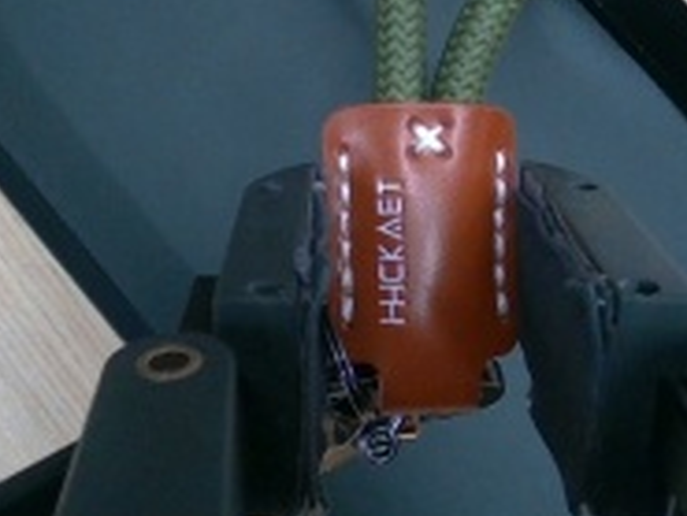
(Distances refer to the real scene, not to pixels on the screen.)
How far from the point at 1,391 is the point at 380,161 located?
0.15m

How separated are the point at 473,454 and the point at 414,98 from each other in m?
0.13

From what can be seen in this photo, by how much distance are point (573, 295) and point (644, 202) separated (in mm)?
147

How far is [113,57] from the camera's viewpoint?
0.710ft

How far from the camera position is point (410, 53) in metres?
0.10

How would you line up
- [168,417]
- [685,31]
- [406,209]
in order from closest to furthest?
[168,417] → [406,209] → [685,31]

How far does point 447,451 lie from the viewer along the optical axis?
0.21m

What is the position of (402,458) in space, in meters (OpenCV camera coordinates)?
(0.015, 0.051, 0.211)

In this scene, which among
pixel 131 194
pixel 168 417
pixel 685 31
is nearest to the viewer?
pixel 168 417

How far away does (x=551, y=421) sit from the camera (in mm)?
91

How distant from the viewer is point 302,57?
21.7 centimetres

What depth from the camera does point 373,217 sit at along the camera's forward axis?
3.80 inches

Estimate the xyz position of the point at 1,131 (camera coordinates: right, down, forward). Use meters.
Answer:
(-0.092, -0.034, 0.215)

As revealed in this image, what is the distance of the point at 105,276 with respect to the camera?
0.700ft

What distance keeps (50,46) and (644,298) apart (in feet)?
0.62

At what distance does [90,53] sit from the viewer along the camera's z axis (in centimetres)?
21.6

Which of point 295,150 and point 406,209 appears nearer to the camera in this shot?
point 406,209

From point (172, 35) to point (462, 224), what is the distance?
0.480ft

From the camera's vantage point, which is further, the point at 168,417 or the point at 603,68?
the point at 603,68

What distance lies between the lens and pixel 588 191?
0.314 feet

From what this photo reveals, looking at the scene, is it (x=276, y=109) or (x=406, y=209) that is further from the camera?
(x=276, y=109)

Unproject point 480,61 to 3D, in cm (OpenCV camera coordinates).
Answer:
(1.8, -2.6, 10.6)
